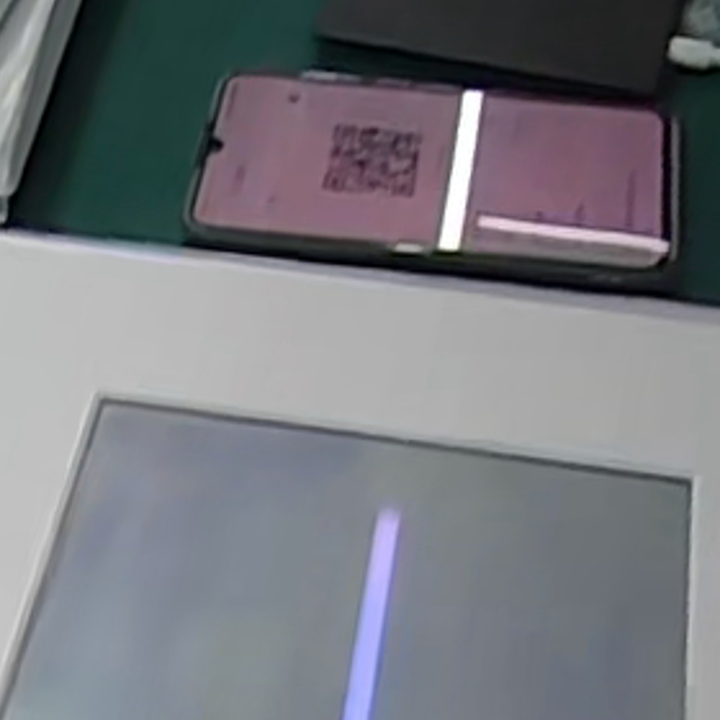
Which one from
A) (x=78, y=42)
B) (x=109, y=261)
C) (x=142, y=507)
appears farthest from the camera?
(x=78, y=42)

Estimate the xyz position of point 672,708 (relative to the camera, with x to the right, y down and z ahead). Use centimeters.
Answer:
(7.2, 8.1, 37.4)

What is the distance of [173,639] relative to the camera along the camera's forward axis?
0.38 m

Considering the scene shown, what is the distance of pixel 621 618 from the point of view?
38.4 cm

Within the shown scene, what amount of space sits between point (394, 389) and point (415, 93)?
0.431ft

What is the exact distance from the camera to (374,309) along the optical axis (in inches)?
17.06

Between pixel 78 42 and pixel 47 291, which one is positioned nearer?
pixel 47 291

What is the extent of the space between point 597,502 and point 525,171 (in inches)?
5.01

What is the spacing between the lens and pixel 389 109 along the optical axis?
1.671 ft

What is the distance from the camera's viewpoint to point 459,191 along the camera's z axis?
48.2cm

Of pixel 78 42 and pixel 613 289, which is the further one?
pixel 78 42

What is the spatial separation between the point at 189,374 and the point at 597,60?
192 millimetres

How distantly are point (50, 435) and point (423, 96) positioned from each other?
0.17m

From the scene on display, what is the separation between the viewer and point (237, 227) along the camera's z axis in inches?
19.06

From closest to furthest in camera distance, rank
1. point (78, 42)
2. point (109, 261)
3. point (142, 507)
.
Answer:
point (142, 507) → point (109, 261) → point (78, 42)

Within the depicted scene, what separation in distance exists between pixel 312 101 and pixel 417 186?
0.05 meters

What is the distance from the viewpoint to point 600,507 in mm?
401

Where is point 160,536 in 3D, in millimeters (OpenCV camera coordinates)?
(-49, 43, 392)

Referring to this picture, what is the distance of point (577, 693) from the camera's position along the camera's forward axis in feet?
1.22

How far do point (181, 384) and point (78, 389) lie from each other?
27 mm

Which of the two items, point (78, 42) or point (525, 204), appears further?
point (78, 42)

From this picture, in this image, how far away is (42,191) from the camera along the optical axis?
1.703 feet

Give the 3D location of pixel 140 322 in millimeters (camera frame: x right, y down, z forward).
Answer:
(-59, -10, 430)
